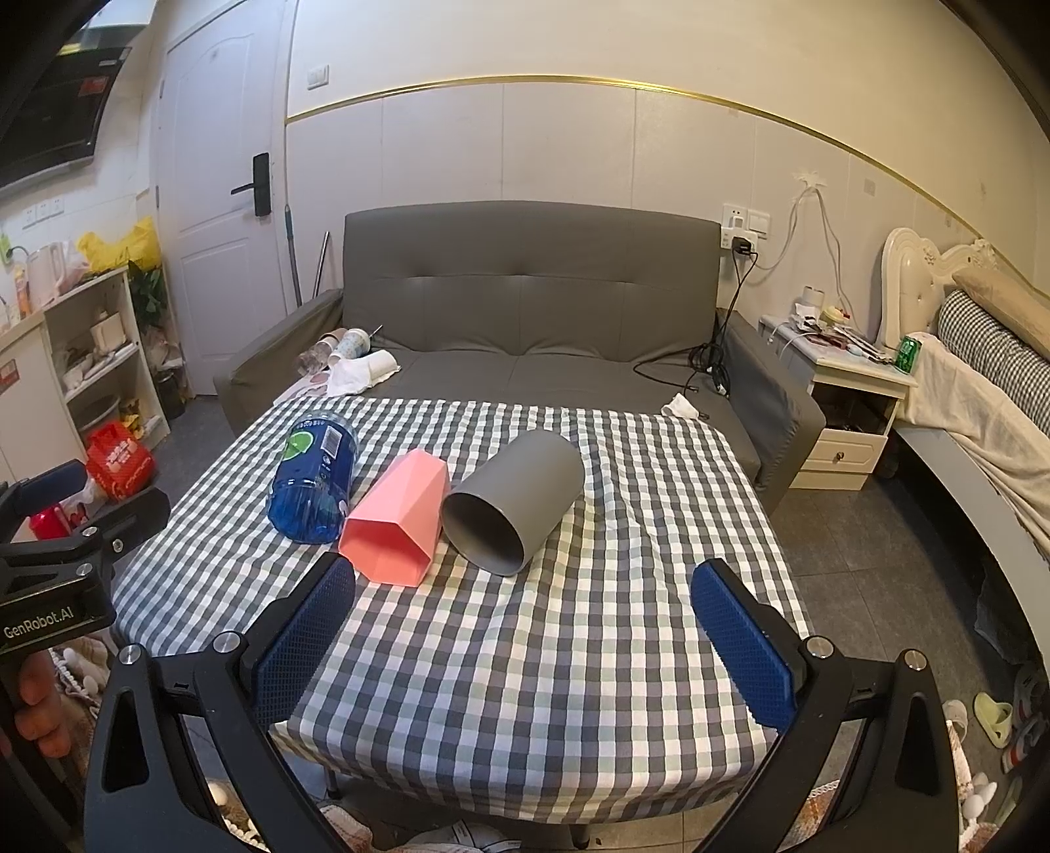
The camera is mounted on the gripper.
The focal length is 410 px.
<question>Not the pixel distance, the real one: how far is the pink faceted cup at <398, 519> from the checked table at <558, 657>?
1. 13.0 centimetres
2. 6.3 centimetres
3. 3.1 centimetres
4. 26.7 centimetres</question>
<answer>1</answer>
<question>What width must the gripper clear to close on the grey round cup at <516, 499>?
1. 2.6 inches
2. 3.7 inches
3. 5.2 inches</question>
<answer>1</answer>
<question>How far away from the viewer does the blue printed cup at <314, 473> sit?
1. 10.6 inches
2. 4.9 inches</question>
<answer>1</answer>
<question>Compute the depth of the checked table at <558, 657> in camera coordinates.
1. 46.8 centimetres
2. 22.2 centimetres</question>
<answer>2</answer>
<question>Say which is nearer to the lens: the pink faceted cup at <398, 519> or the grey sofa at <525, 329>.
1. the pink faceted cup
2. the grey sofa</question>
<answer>1</answer>
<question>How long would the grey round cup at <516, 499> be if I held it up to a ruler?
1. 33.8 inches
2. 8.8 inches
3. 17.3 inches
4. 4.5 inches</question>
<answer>4</answer>
